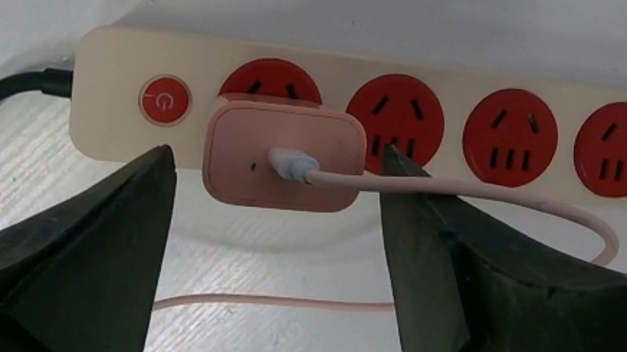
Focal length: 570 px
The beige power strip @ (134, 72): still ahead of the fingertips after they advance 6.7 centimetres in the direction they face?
No.
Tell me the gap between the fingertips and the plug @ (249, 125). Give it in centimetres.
My estimate: 1.2 centimetres.
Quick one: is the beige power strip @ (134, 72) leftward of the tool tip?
Yes.
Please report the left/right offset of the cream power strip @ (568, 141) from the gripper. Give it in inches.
From here, 4.3 inches right.
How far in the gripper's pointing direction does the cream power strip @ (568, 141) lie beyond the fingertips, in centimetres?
That'd be 4.3 centimetres.
